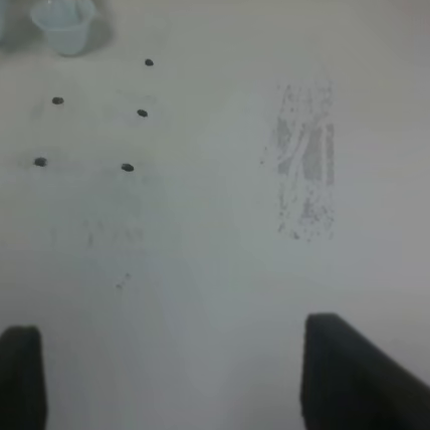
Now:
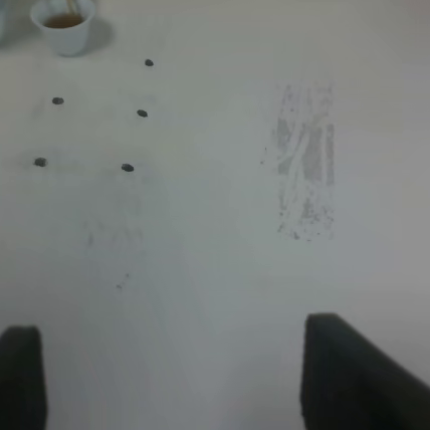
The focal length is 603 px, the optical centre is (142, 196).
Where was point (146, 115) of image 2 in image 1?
[146, 114]
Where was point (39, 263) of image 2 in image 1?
[39, 263]
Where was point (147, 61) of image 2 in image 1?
[147, 61]
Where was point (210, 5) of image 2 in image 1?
[210, 5]
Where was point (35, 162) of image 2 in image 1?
[35, 162]
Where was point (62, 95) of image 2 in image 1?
[62, 95]
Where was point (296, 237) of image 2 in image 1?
[296, 237]
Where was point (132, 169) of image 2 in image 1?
[131, 169]
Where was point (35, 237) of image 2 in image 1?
[35, 237]
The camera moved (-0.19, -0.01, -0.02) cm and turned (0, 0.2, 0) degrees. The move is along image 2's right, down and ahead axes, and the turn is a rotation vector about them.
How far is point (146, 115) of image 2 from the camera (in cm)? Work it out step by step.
Same point in image 1: (146, 114)
Lens distortion: small
Corrected for the turn = (146, 114) rotated by (0, -0.2, 0) degrees = (144, 114)
Shift in x = 144 - 146 = -2 px, too small to triangulate
Depth by eye ≈ 52.7 cm
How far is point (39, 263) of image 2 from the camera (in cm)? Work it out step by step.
Same point in image 1: (39, 263)
Lens distortion: small
Corrected for the turn = (39, 263) rotated by (0, -0.2, 0) degrees = (37, 263)
Shift in x = 37 - 39 = -2 px, too small to triangulate
Depth by eye ≈ 43.3 cm
